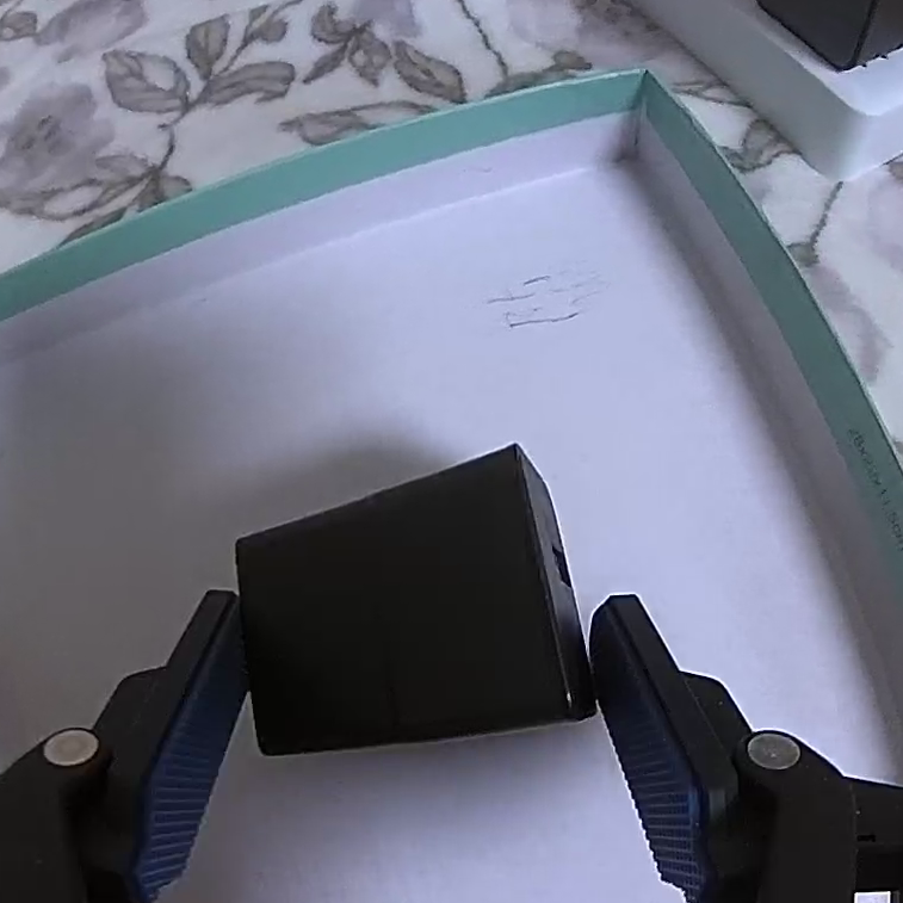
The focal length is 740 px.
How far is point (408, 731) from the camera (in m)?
0.098
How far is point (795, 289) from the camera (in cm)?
13.5
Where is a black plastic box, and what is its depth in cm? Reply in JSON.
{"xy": [415, 608], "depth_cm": 10.3}
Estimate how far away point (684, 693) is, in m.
0.084
